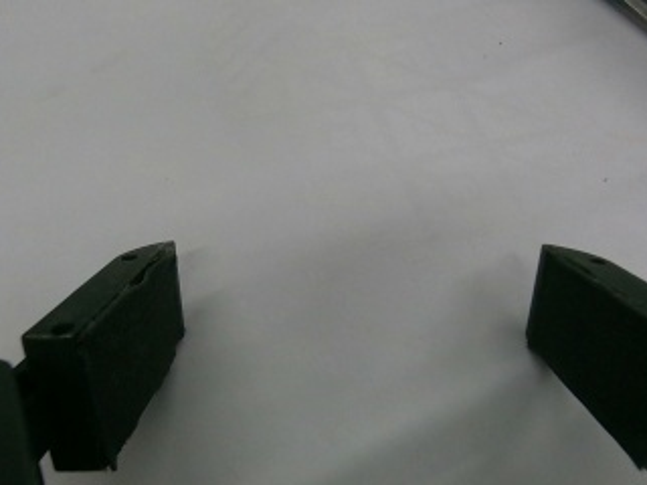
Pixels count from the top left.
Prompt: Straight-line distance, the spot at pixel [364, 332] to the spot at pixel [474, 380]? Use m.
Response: approximately 0.03 m

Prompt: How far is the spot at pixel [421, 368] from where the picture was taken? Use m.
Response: approximately 0.10 m

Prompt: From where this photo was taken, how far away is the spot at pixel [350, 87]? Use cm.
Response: approximately 15 cm

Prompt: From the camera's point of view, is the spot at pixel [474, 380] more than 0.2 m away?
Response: no

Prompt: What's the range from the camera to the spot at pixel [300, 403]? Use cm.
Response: approximately 10 cm

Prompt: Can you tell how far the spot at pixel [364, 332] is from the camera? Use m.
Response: approximately 0.11 m

